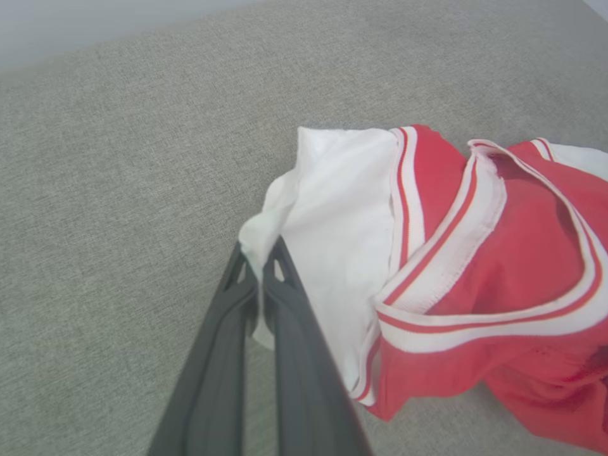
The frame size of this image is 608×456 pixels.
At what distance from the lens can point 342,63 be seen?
0.868 ft

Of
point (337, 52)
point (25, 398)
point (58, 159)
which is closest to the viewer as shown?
point (25, 398)

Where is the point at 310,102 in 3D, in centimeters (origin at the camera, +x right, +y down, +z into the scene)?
(0.5, -9.9, 24.1)

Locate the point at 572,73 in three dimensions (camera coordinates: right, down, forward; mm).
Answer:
(280, -162, 328)

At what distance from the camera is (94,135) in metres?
0.197

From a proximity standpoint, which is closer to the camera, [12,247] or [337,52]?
[12,247]

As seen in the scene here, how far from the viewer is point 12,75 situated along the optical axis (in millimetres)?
207

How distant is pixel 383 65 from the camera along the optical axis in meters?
0.272

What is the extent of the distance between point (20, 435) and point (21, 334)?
48 mm

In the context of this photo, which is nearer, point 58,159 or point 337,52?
point 58,159

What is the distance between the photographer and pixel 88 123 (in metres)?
0.200

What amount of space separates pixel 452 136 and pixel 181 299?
0.766ft

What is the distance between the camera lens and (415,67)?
10.95 inches

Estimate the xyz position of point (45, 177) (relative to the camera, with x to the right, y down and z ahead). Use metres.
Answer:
(-0.166, -0.033, 0.179)

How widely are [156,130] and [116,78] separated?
64 millimetres

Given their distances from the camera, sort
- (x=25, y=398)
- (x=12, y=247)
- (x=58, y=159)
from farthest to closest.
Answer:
(x=58, y=159)
(x=12, y=247)
(x=25, y=398)

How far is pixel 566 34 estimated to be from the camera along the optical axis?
36.1 centimetres

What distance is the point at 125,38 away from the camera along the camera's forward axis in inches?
9.47

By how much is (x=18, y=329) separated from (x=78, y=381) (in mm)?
44

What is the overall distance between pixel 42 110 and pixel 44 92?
0.020 metres

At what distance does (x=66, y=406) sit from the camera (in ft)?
0.463

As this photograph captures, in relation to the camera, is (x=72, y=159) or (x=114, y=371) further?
(x=72, y=159)

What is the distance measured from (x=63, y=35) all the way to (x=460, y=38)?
0.456 meters
